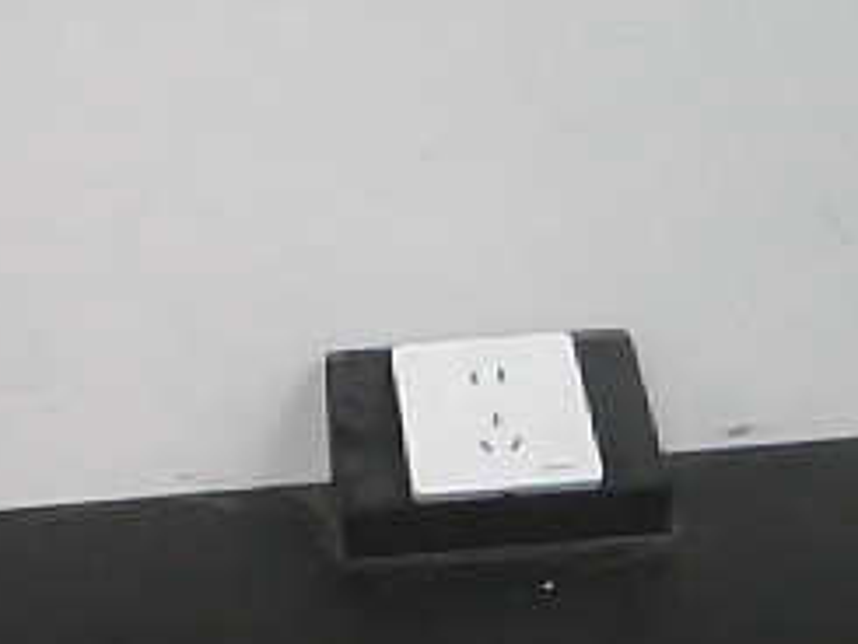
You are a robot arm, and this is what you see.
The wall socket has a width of 85 mm.
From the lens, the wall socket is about 781 mm away.
